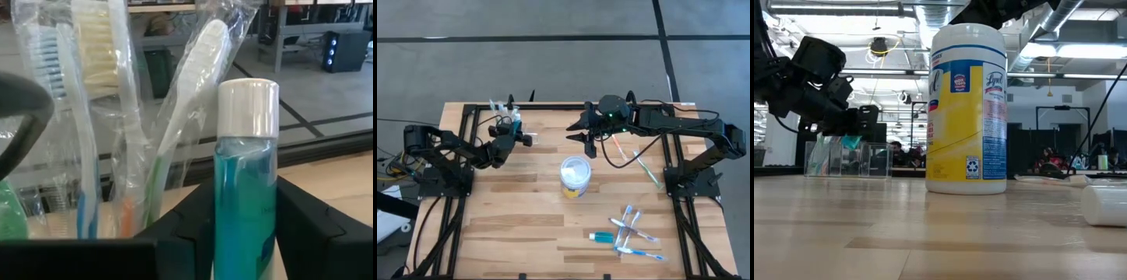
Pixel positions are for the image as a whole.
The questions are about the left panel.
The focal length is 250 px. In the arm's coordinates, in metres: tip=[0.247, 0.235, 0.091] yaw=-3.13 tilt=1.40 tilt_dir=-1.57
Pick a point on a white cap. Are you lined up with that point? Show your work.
White cap: pixel (248, 109)
Where the gripper would land, going straight down: (245, 186)
Offset right in the image ~ -0.002 m
Offset up in the image ~ -0.010 m, ignoring height (the point only appears above the landing spot because of the viewpoint)
Image right, in the arm's axes = (cos(yaw), sin(yaw)) = (cos(-3.13), sin(-3.13)) = (-1.000, -0.012)
Image up, in the arm's axes = (-sin(yaw), cos(yaw)) = (0.012, -1.000)
Move = offset right * image right + offset up * image up = -0.002 * (-1.000, -0.012) + (-0.010) * (0.012, -1.000) = (0.002, 0.010) m
Target = tip + move = (0.247, 0.235) + (0.002, 0.010) = (0.249, 0.245) m
Length of the move = sqrt(0.002**2 + 0.010**2) = 0.010 m
Lined up (within 0.02 m)? 0.010 < 0.02, so yes
